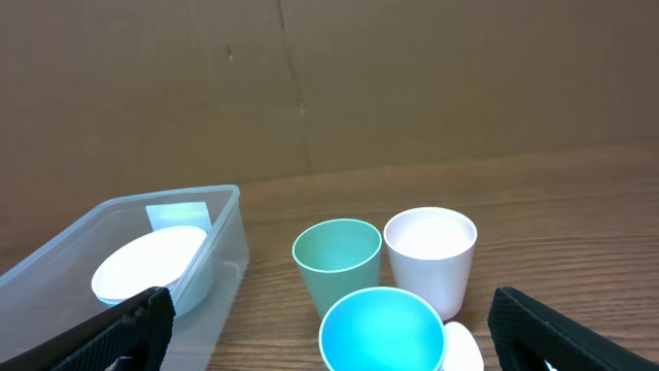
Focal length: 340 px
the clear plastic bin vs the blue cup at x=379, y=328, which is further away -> The clear plastic bin.
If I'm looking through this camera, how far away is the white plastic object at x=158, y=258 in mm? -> Roughly 403 mm.
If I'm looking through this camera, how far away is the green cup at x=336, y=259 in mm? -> Roughly 336 mm.
